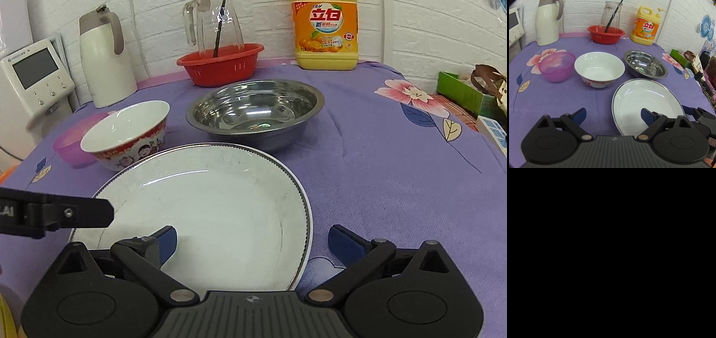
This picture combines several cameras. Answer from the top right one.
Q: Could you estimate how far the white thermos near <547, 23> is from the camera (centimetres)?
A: about 28 cm
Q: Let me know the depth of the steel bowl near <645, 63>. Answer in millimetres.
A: about 311 mm
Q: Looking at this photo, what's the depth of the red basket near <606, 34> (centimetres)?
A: about 35 cm
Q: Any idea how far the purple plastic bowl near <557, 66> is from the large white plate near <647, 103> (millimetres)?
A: about 272 mm
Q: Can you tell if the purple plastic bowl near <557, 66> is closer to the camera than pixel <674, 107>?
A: no
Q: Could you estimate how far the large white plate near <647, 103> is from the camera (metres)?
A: about 0.22 m
